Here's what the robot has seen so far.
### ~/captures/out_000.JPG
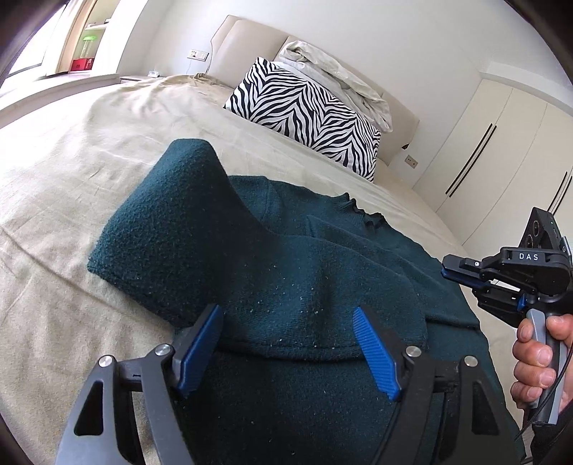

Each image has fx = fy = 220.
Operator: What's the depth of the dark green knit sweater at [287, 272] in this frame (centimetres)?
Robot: 17.0
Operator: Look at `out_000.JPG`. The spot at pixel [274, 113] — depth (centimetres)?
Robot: 61.4
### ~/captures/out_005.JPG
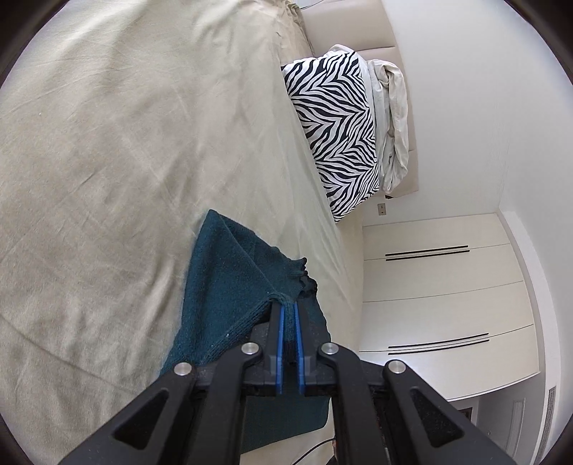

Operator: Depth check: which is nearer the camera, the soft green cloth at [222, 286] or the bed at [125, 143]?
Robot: bed
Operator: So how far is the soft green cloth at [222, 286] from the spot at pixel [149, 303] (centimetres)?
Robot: 8.4
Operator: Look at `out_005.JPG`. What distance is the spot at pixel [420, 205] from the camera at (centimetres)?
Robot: 205.9
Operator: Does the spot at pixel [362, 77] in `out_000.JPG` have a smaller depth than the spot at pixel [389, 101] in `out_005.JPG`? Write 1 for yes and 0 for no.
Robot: 0
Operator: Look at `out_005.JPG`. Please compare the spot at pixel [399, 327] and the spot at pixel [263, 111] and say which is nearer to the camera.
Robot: spot at pixel [263, 111]
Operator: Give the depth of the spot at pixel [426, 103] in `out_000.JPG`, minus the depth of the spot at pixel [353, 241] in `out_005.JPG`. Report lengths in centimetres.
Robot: 36.9
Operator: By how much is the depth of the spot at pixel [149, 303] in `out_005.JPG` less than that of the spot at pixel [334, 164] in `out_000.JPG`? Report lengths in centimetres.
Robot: 46.8
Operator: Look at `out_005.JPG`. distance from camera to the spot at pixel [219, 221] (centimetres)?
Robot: 21.6
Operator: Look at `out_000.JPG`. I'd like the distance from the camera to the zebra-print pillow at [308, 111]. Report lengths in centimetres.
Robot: 63.4
